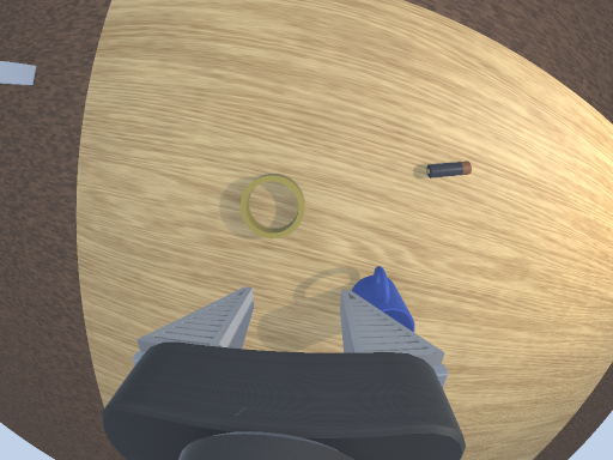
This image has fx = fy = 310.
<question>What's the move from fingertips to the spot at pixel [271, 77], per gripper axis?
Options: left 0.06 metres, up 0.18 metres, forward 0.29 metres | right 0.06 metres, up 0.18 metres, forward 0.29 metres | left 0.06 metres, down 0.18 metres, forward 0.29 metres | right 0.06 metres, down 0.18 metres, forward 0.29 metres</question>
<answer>left 0.06 metres, up 0.18 metres, forward 0.29 metres</answer>
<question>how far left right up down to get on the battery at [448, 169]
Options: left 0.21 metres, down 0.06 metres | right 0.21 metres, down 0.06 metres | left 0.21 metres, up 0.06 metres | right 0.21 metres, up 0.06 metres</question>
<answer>right 0.21 metres, up 0.06 metres</answer>
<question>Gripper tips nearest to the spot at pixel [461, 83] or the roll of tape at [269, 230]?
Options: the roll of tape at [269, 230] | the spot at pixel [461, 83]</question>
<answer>the roll of tape at [269, 230]</answer>
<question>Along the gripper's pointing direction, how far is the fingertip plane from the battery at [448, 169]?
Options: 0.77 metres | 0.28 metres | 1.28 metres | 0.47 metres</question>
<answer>0.28 metres</answer>
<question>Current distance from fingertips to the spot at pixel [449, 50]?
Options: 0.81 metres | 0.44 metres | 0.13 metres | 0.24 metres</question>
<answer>0.44 metres</answer>
